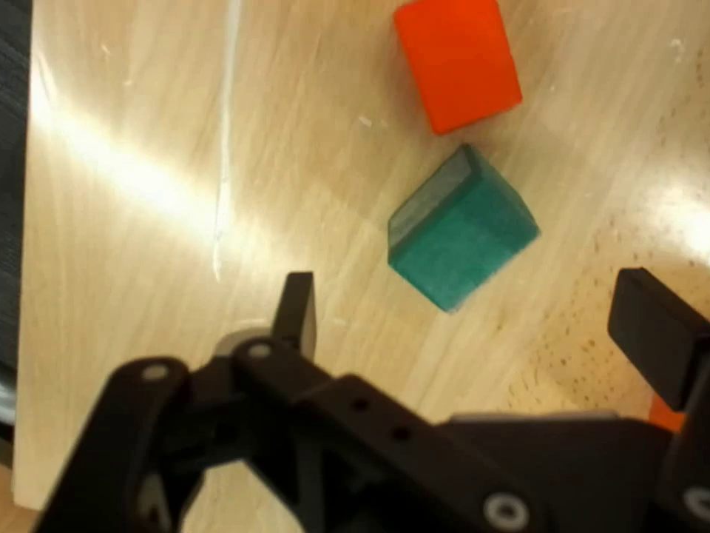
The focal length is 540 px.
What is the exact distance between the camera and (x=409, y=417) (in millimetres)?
86

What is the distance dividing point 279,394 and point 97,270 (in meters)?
0.152

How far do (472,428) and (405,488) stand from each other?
19mm

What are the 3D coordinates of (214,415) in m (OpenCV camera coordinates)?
(-0.028, 0.030, 0.112)

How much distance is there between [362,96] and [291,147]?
31mm

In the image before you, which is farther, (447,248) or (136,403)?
(447,248)

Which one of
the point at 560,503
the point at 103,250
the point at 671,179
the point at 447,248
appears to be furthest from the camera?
the point at 103,250

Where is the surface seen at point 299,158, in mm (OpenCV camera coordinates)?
(-19, -38, 195)

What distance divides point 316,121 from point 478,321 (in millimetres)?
99

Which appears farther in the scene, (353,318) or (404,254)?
(353,318)

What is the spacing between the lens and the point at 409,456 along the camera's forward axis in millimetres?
76

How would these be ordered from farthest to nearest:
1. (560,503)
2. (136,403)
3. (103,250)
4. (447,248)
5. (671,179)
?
(103,250), (671,179), (447,248), (136,403), (560,503)

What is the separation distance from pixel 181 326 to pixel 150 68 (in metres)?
0.100

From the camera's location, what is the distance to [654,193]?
0.189 metres

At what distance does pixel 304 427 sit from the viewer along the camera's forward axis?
0.094m

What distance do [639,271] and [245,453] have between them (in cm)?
11.6

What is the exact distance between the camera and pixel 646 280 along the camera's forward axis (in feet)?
0.473

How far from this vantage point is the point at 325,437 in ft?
0.295

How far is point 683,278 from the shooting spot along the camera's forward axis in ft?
0.659

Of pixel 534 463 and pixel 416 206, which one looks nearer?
pixel 534 463

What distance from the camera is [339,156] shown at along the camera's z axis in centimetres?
19.3

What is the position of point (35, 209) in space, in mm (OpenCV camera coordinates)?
(-121, -22, 214)

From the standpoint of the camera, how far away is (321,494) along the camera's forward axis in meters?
0.099
